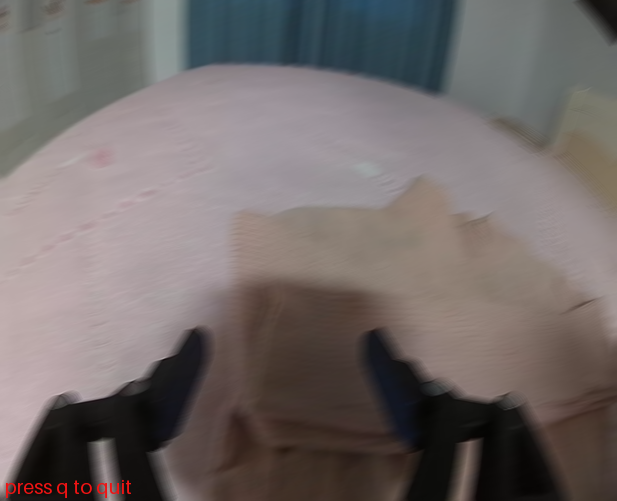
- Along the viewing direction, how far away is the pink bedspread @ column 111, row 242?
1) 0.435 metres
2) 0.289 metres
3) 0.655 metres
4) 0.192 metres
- 4
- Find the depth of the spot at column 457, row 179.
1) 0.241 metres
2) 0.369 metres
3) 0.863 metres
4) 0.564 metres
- 2
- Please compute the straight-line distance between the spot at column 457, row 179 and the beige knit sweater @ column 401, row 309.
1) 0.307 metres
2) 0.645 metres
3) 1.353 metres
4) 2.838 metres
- 1
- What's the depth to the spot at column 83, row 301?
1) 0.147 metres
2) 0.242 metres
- 1
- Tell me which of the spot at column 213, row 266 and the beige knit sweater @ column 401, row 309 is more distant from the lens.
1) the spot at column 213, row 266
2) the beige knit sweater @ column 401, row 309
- 1
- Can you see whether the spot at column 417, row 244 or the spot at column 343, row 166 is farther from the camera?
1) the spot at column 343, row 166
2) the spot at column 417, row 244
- 1
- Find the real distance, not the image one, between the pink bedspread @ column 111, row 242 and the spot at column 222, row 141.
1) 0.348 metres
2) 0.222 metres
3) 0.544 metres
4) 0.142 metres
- 2
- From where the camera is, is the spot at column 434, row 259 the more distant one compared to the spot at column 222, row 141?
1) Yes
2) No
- 2
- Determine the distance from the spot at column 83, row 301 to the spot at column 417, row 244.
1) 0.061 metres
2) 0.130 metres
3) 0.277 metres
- 3
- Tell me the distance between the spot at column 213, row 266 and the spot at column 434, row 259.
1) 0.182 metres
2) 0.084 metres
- 1
